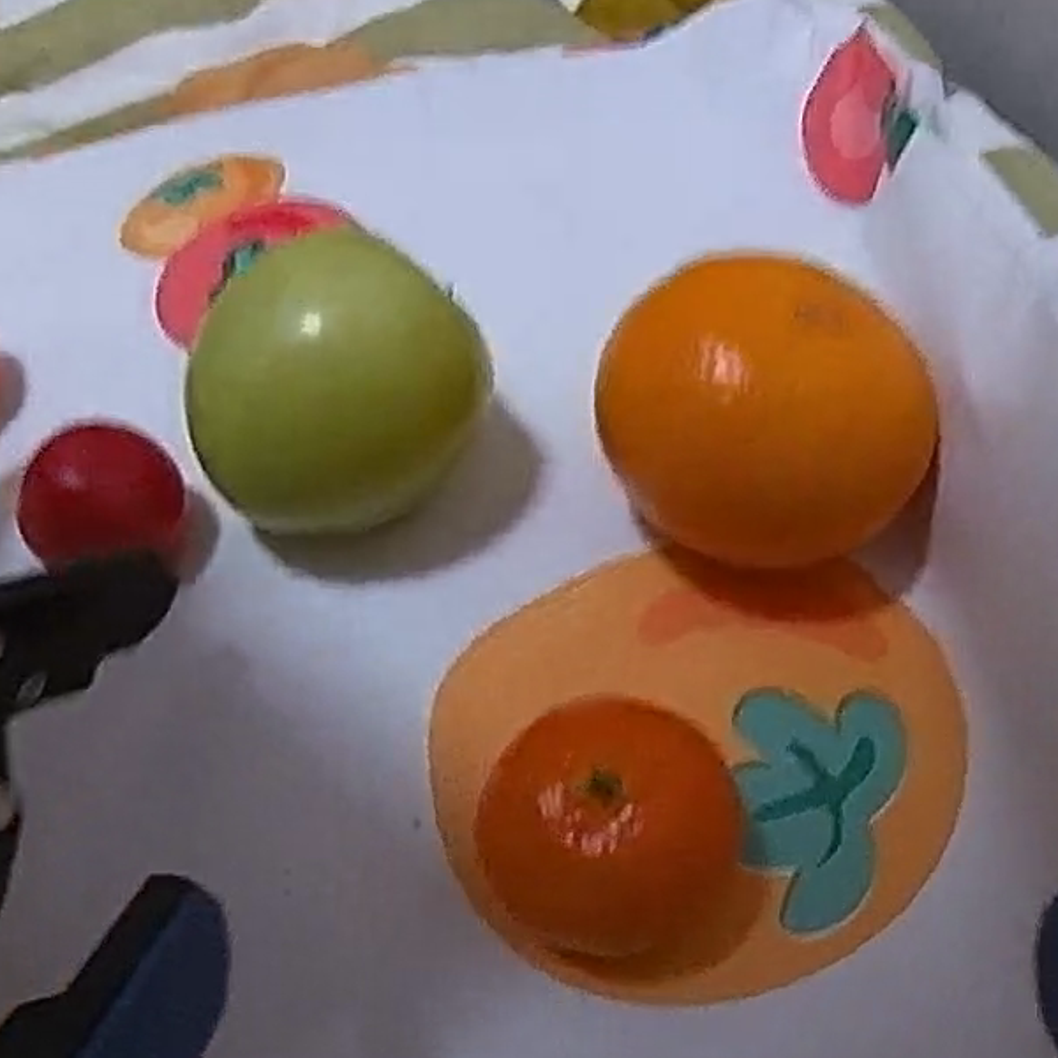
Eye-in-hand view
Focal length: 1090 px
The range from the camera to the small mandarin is 13.9 cm.
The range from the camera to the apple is 16.9 cm.
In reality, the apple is 5.2 cm wide.
